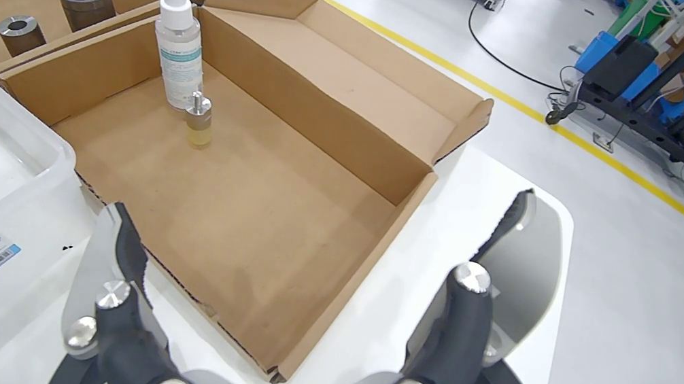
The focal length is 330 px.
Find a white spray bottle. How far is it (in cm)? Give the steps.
Position in the image: (177, 29)
Opposite edges: (158, 40), (200, 36)
Apparent size = sqrt((200 - 158)**2 + (40 - 36)**2) = 42 px
True size ~ 3.8 cm
Distance = focal length * true size / apparent size = 330 * 3.8 / 42 = 29.9 cm
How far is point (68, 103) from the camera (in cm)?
31.8
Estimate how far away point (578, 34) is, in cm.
250.8
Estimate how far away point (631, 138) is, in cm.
176.7
